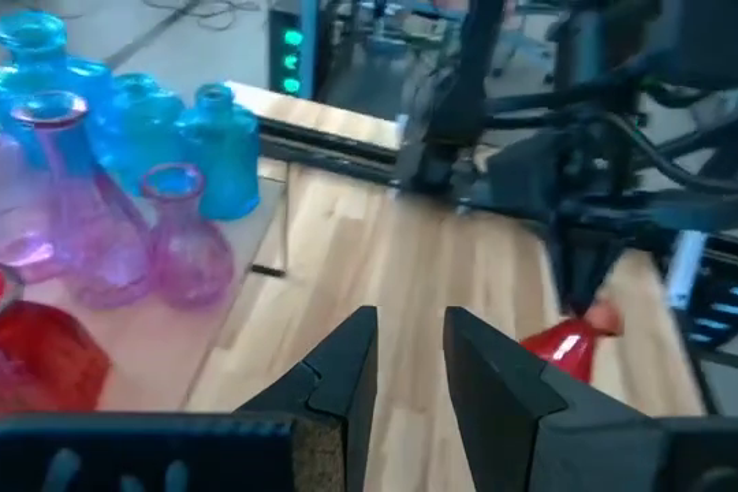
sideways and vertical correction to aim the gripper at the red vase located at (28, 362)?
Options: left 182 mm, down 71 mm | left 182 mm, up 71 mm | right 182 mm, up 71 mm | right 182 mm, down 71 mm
left 182 mm, down 71 mm

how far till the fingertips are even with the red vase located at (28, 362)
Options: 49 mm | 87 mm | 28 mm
87 mm

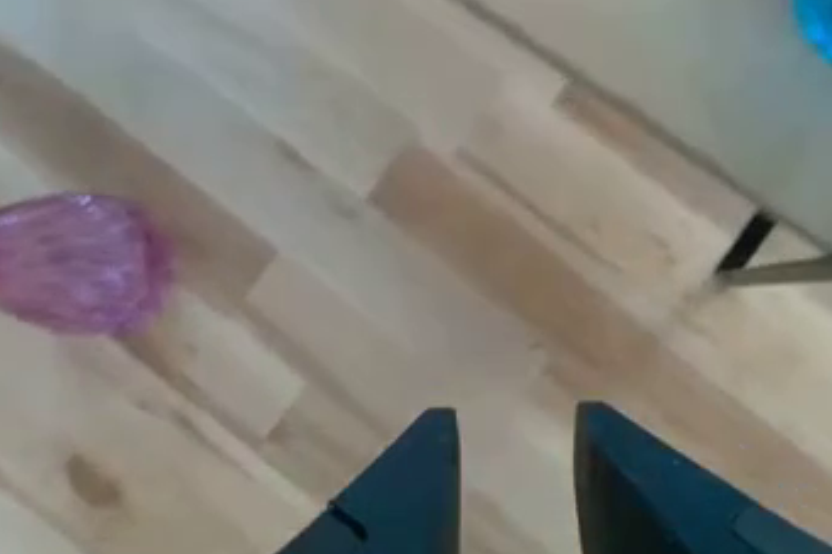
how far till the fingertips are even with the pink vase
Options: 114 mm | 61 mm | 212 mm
212 mm

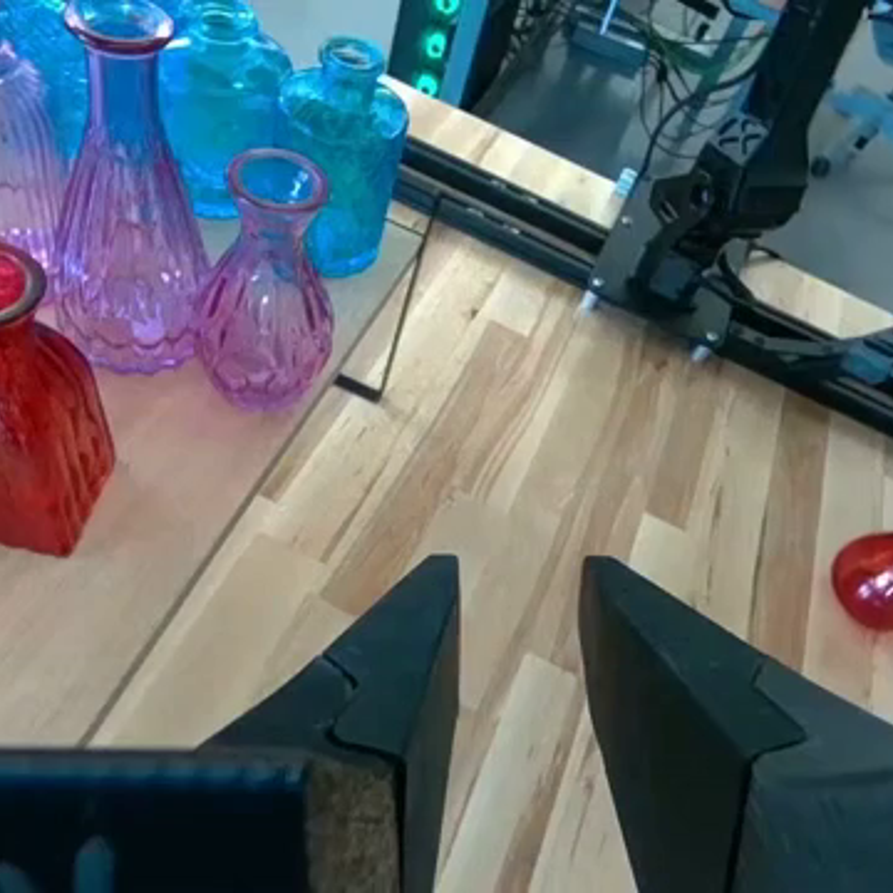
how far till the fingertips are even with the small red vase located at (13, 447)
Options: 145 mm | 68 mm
145 mm

